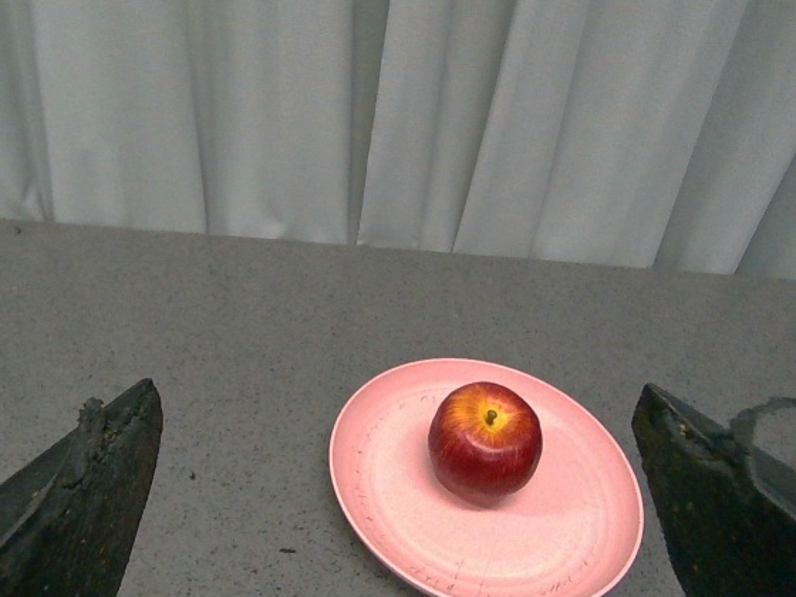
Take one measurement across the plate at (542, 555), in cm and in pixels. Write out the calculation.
Actual size ≈ 22.1 cm
Edges: (340, 415), (631, 561)
Apparent size = √((631 - 340)² + (561 - 415)²) = 326 px
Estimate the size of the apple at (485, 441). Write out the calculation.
Actual size ≈ 8.2 cm
Edges: (459, 495), (511, 391)
Apparent size = √((511 - 459)² + (495 - 391)²) = 116 px
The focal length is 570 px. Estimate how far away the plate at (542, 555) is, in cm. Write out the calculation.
Distance from the camera = focal length · actual size / apparent size = 570 · 22.1 / 326 = 38.6 cm
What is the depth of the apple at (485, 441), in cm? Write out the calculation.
Distance from the camera = focal length · actual size / apparent size = 570 · 8.2 / 116 = 40.3 cm
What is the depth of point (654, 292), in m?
0.697
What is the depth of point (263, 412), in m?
0.486
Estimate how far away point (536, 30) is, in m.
0.587
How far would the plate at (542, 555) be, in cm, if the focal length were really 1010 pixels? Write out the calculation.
Distance from the camera = focal length · actual size / apparent size = 1010 · 22.1 / 326 = 68.5 cm
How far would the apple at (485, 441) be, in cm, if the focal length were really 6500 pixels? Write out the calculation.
Distance from the camera = focal length · actual size / apparent size = 6500 · 8.2 / 116 = 459.5 cm
